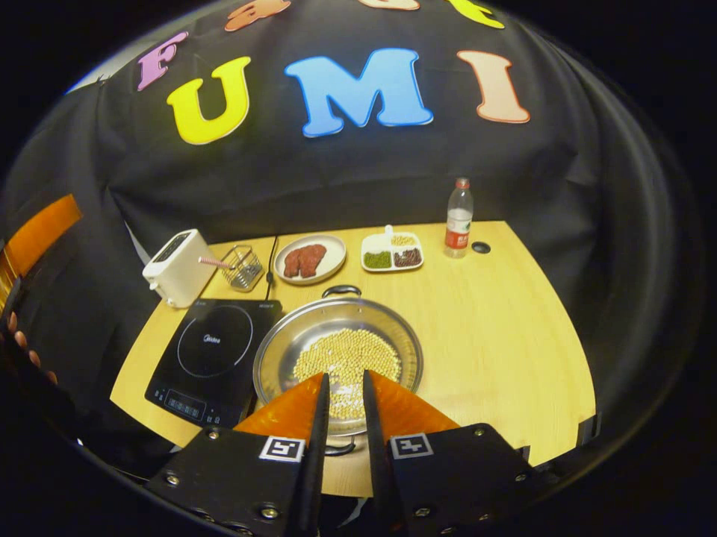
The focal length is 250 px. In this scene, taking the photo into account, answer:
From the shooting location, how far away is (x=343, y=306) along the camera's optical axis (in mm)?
429

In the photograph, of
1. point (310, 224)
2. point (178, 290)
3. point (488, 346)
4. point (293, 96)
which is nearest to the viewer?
point (488, 346)

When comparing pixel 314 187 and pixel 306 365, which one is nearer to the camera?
pixel 306 365

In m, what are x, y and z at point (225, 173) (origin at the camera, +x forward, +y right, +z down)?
(0.599, -0.403, -0.337)

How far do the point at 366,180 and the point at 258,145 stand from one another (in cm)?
32.9

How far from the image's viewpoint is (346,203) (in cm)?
69.1

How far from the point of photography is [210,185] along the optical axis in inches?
24.58

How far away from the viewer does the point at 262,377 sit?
0.332 m

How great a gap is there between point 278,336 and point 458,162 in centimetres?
65.2

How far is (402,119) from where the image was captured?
48.6 cm

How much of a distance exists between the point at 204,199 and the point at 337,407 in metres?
0.794

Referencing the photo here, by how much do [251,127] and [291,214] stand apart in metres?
0.340

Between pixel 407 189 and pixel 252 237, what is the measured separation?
56.2cm

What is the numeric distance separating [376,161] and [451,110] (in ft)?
0.890

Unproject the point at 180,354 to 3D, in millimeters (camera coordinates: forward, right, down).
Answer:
(372, -375, 207)

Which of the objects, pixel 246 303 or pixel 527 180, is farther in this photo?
pixel 527 180

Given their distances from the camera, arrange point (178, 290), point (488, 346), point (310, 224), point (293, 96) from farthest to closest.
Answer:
point (310, 224) > point (178, 290) > point (293, 96) > point (488, 346)

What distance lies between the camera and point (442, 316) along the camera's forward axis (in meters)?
0.459

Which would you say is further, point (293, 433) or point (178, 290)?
point (178, 290)

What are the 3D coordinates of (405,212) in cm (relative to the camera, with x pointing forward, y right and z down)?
(70.3, 14.6, -19.2)

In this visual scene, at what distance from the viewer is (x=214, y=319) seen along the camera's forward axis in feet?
1.470

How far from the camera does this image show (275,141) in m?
0.539

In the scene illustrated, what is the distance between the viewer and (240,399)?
29.9cm
